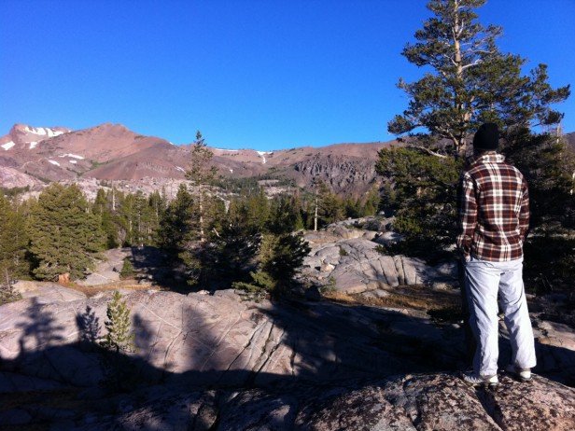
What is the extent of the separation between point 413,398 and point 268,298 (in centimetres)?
1932

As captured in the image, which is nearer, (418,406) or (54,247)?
(418,406)

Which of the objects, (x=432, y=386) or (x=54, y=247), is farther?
(x=54, y=247)

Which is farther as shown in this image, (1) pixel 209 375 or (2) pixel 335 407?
(1) pixel 209 375

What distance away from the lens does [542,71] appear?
14.0 meters

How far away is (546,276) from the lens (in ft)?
42.8

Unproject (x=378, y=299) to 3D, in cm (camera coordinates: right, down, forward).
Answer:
(808, 752, 3269)

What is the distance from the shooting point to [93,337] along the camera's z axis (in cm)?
1754

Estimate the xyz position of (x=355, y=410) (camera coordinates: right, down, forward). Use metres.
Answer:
(0.83, 2.39, 4.51)

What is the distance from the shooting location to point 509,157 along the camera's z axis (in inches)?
531

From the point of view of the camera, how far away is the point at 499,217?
4.12 metres

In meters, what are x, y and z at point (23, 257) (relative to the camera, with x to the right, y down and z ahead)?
(-30.37, 4.80, 42.51)

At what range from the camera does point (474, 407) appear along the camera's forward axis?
4181 mm

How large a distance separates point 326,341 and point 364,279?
24122 mm

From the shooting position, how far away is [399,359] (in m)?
15.1

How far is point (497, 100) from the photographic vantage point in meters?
14.0

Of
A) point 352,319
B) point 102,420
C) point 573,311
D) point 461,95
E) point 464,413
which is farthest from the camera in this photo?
point 352,319

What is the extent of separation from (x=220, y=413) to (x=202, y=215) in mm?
30284

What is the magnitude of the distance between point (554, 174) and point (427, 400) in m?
12.7

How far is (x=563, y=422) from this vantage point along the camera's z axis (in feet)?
12.8

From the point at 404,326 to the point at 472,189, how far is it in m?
18.1

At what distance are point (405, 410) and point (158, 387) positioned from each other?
7.54 m

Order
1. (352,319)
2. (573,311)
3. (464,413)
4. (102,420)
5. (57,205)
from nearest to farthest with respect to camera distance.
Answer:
(464,413) → (102,420) → (573,311) → (352,319) → (57,205)
